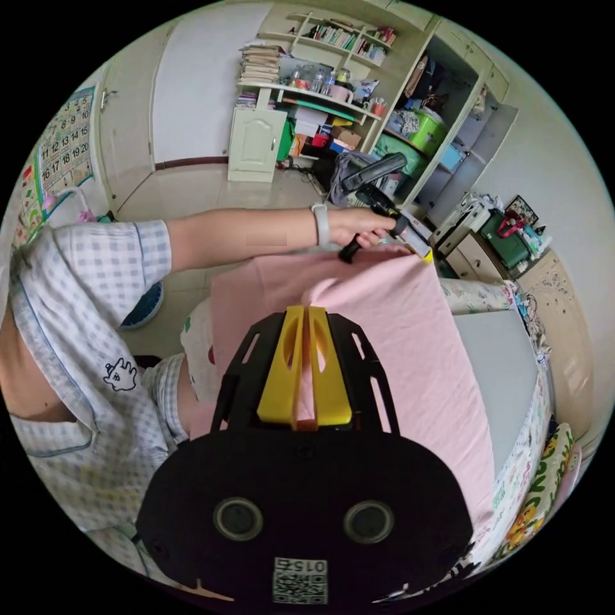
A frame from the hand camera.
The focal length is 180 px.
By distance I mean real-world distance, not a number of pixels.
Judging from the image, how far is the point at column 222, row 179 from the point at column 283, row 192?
0.65 m.
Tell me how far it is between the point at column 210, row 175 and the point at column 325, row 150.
1.23 m.
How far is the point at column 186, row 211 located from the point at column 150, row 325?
0.97 m.
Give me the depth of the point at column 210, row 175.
1.40 m.
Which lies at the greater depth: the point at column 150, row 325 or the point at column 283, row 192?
The point at column 283, row 192.
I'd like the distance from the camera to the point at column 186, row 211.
1.07 m.
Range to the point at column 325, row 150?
1.47 m.
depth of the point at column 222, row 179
1.39 m.
